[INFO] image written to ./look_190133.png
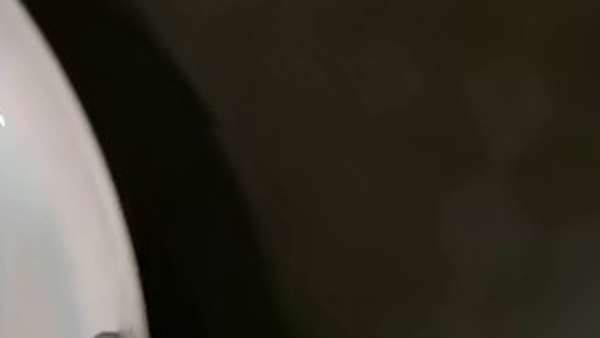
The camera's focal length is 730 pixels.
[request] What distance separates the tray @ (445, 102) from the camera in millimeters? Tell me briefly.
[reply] Its depth is about 106 mm.
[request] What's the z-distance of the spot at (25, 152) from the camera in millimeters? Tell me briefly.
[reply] Approximately 98 mm.
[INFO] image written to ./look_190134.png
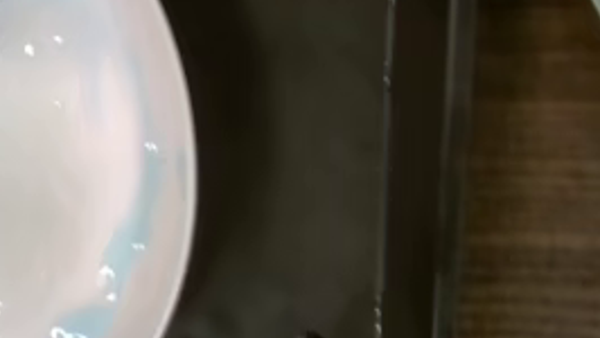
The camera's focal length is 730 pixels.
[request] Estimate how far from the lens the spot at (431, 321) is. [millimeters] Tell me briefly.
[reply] Its depth is about 184 mm.
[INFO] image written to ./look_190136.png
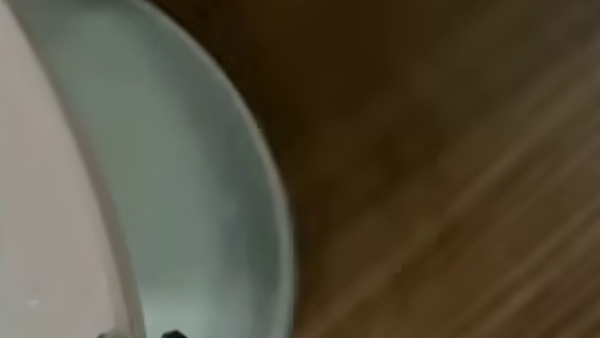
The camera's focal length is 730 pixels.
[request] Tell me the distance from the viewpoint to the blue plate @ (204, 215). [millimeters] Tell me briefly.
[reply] About 229 mm from the camera.
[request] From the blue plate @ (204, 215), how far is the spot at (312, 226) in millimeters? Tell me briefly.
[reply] It's about 33 mm.
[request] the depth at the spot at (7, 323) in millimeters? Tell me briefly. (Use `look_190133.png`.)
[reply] It's about 101 mm away.
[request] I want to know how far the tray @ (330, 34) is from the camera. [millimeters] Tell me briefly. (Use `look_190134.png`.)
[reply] 171 mm from the camera.
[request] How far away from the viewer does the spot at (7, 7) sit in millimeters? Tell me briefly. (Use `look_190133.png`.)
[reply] Maybe 95 mm.
